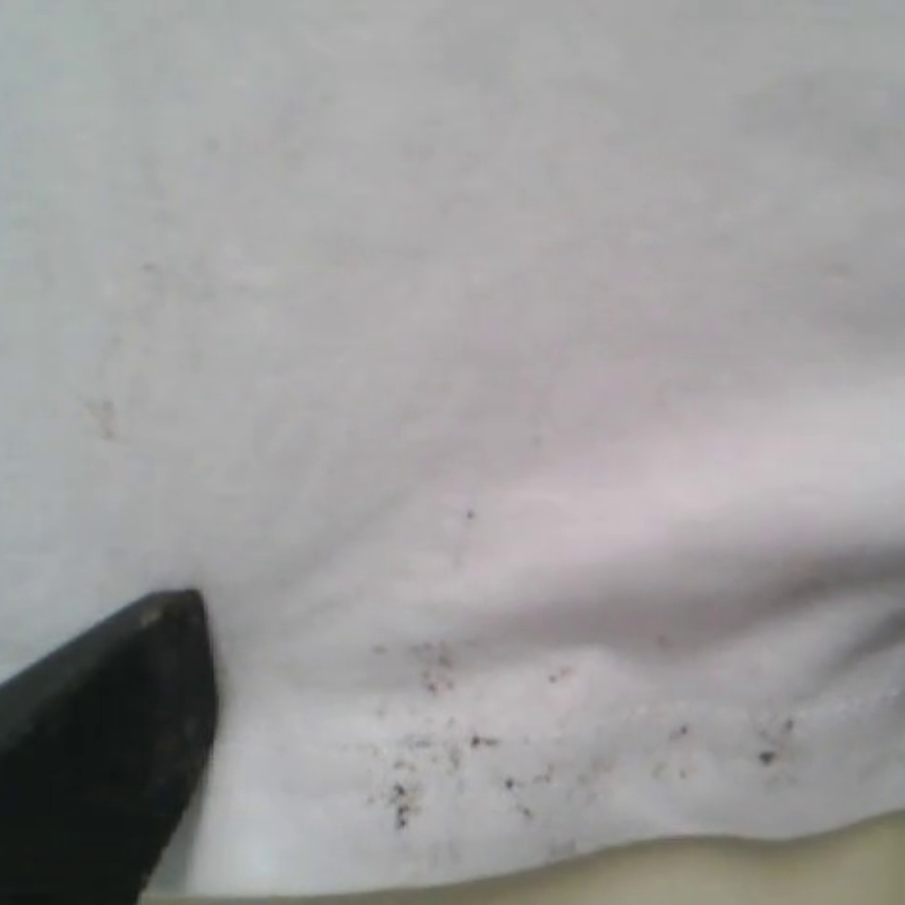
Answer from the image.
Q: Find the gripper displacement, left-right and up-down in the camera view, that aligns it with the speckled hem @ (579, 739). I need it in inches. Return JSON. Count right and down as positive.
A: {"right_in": 0.0, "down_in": 0.3}
